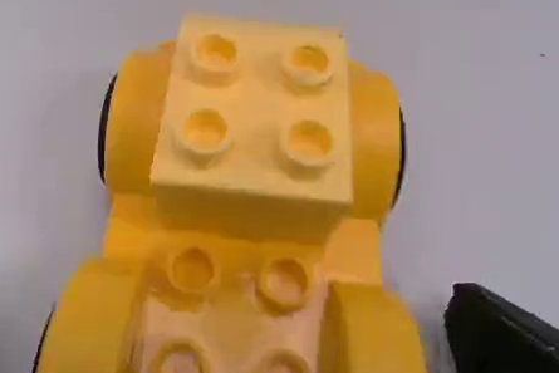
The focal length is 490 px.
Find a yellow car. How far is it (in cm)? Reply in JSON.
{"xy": [99, 364], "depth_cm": 6.7}
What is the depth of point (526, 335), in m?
0.07
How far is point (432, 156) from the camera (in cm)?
12.5
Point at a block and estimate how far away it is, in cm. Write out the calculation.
Position in the image: (255, 113)
Edges: (165, 99), (349, 122)
Size in pixels = sqrt((349 - 165)**2 + (122 - 99)**2) = 185 px
Physical size ~ 3.1 cm
Distance from the camera = focal length * physical size / size in pixels = 490 * 3.1 / 185 = 8.2 cm
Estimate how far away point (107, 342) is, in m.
0.07
